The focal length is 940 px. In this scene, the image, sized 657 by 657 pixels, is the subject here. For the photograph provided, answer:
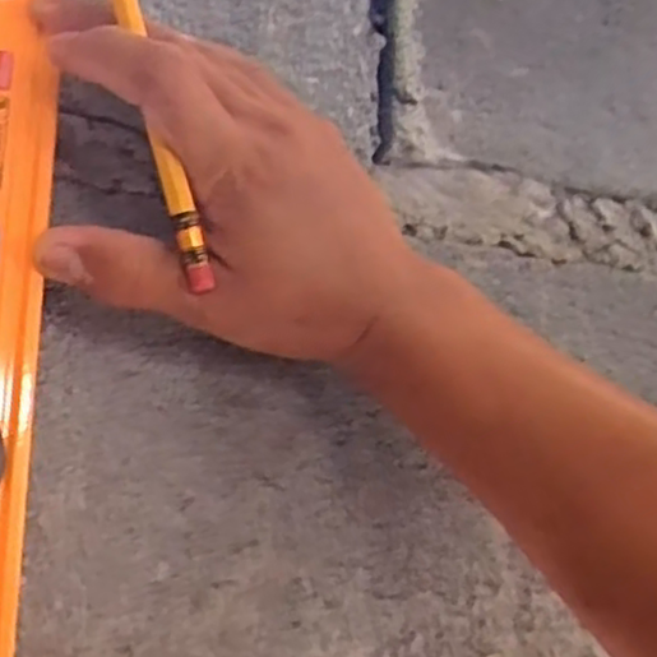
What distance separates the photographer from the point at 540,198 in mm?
444

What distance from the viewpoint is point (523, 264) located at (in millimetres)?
432

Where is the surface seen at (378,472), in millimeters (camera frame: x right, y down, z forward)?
(20, 57, 377)

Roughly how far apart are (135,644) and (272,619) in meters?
0.05

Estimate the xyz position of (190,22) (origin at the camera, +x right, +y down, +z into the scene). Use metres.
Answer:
(-0.058, -0.130, 0.390)

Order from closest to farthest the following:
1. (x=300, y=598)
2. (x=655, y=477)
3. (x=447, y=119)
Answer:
(x=655, y=477)
(x=300, y=598)
(x=447, y=119)

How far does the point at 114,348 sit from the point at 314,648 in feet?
0.44

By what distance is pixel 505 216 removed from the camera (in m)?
0.43

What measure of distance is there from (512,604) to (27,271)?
0.23 metres

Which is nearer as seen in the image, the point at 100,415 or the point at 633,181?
the point at 100,415

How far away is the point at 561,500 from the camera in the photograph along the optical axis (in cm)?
29.3

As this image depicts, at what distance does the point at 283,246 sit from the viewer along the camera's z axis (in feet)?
1.06

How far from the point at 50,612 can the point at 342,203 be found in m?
0.17

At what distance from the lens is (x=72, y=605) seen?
323mm

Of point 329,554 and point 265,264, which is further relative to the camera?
point 329,554

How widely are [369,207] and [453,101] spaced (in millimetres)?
114

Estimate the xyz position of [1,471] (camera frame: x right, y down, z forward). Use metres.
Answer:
(-0.104, 0.046, 0.298)

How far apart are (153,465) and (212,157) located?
11.5 centimetres

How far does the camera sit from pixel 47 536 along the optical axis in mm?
325

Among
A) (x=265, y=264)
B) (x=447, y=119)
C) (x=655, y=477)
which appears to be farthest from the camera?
(x=447, y=119)

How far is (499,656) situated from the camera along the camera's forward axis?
37.6 centimetres

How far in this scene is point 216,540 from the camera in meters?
0.35
